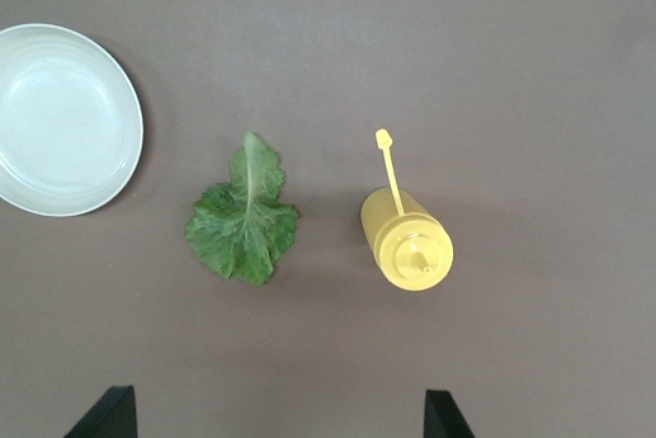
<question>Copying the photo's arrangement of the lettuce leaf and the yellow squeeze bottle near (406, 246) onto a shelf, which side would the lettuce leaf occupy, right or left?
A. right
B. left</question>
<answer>B. left</answer>
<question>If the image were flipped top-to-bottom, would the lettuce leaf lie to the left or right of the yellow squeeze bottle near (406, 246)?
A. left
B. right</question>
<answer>A. left</answer>
